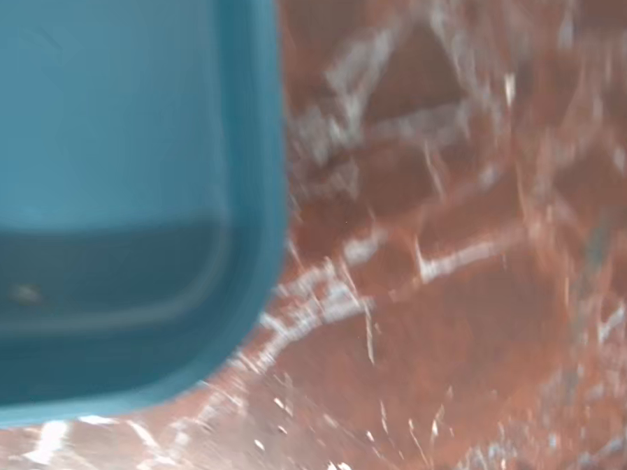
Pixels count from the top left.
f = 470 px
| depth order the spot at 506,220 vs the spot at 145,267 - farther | The spot at 506,220. |
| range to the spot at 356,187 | 0.20 m. |
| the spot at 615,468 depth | 0.22 m. |
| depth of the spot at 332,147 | 0.20 m. |
